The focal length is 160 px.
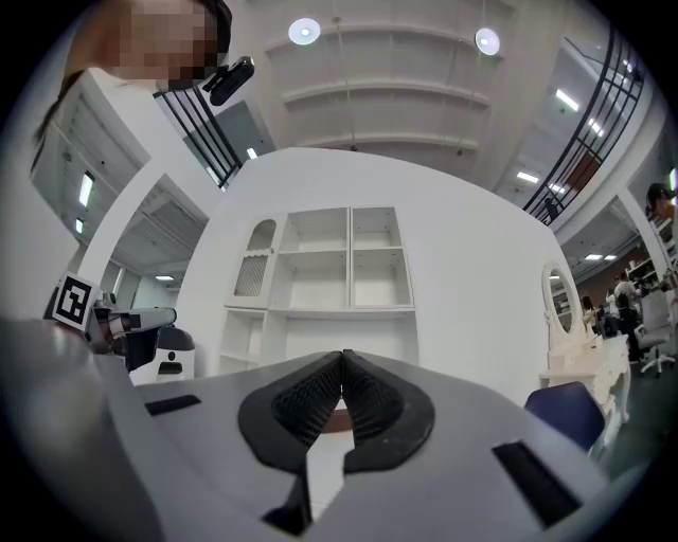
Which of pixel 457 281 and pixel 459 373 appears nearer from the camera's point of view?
pixel 459 373

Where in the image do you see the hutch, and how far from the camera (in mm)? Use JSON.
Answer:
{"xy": [339, 276], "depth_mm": 1005}

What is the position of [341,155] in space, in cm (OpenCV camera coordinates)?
(2.1, -140.4, 167.4)

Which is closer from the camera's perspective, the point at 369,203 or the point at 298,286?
the point at 298,286

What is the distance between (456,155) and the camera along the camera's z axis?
3565 millimetres

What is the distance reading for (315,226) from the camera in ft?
3.573

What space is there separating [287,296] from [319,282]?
219 millimetres

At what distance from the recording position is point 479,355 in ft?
2.203

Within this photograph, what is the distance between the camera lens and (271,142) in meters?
2.831

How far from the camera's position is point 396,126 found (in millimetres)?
3352

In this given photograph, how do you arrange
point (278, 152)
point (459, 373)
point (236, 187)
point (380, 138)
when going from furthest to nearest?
point (380, 138) → point (278, 152) → point (236, 187) → point (459, 373)

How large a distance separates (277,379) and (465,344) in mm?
1042

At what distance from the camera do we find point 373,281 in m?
0.964

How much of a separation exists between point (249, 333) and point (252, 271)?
42.3 centimetres

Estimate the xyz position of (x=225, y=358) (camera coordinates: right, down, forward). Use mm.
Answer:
(-607, 460, 678)

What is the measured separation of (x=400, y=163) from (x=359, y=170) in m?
0.481

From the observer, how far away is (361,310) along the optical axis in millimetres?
668

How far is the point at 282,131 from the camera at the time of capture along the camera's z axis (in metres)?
3.078
